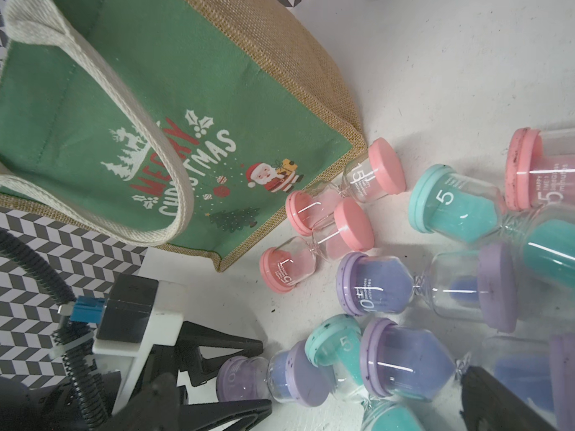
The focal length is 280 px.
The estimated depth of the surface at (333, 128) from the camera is 0.270 m.
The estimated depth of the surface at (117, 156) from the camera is 0.230 m.
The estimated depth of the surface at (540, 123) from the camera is 0.177 m.
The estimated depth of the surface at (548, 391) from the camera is 0.106 m.
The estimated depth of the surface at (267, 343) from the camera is 0.275 m.
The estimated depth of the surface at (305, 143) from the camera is 0.274 m.
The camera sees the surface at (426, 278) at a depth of 0.159 m.
